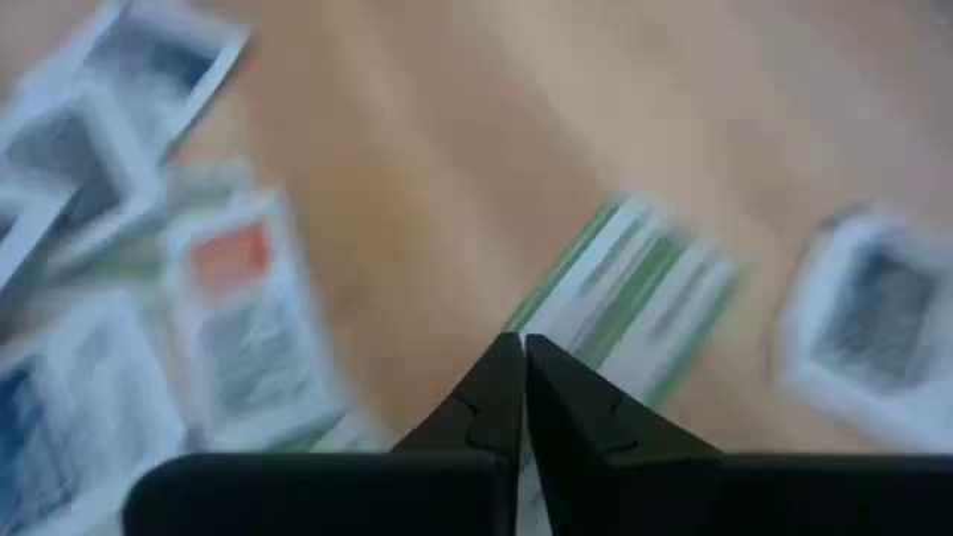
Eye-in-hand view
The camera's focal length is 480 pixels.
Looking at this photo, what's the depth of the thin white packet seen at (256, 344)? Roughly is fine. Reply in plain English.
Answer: Its depth is about 12 cm.
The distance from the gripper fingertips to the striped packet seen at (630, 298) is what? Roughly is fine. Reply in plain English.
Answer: Roughly 3 cm.
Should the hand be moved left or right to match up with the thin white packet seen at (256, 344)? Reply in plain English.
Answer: It's left for the thin white packet seen at (256, 344).
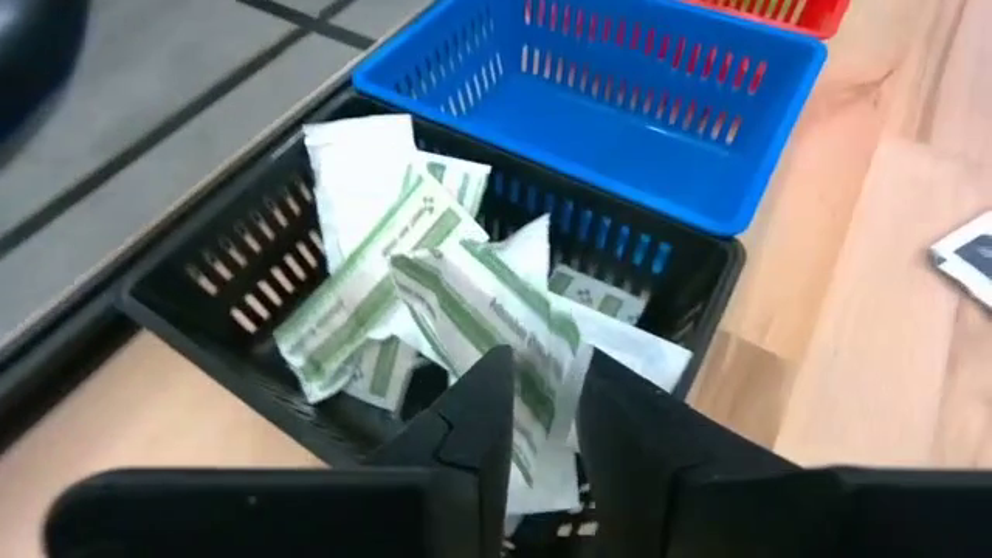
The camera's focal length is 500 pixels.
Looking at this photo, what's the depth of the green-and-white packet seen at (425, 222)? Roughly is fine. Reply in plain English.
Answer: Its depth is about 17 cm.
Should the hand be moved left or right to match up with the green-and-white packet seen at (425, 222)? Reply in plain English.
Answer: It's left for the green-and-white packet seen at (425, 222).
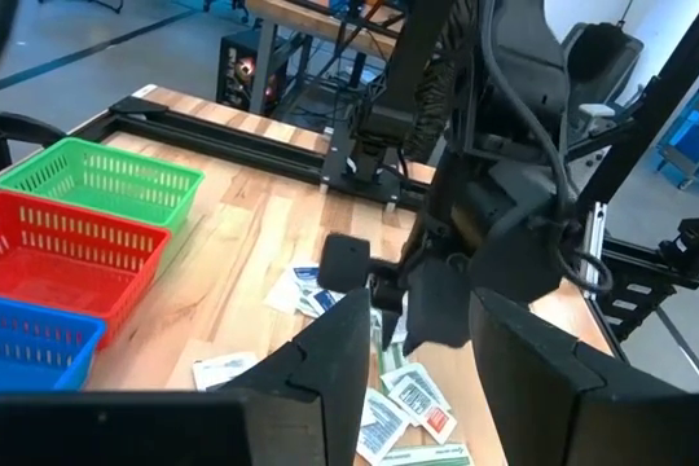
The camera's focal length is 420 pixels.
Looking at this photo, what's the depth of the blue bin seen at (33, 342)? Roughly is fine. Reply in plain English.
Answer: Its depth is about 30 cm.
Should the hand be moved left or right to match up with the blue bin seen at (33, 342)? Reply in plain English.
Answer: It's left for the blue bin seen at (33, 342).
